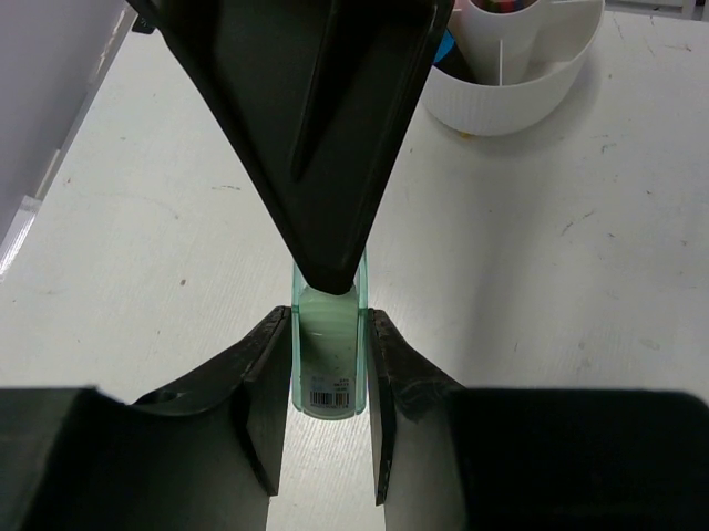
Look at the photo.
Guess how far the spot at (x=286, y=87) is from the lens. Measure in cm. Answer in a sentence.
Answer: From the viewpoint of this photo, the spot at (x=286, y=87) is 10.7 centimetres away.
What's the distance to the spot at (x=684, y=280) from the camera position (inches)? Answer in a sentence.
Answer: The spot at (x=684, y=280) is at a depth of 14.0 inches.
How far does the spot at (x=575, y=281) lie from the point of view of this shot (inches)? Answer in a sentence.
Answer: The distance from the camera to the spot at (x=575, y=281) is 14.7 inches.
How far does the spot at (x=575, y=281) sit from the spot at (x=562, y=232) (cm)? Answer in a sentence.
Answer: Measured point to point, the spot at (x=562, y=232) and the spot at (x=575, y=281) are 4.5 centimetres apart.
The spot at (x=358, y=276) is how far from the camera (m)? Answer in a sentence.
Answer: The spot at (x=358, y=276) lies at roughly 0.138 metres from the camera.
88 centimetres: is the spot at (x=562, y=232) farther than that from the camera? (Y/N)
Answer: N
